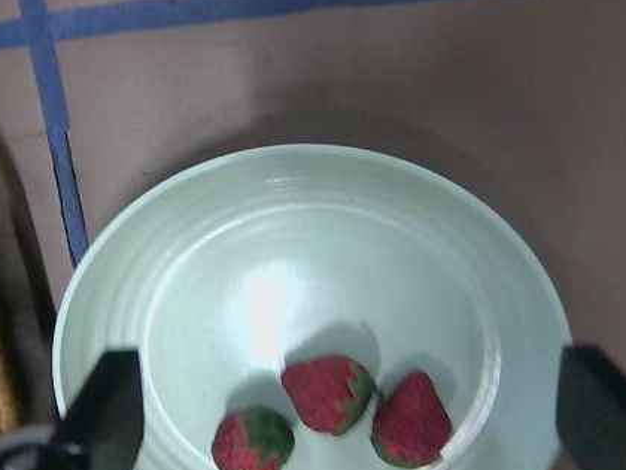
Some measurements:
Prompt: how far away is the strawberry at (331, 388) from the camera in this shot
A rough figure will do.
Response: Roughly 267 millimetres from the viewpoint.

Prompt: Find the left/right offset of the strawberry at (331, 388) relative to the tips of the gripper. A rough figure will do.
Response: 1 millimetre left, approximately.

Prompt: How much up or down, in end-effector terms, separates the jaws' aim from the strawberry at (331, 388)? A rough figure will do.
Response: Nudge it 54 millimetres down.

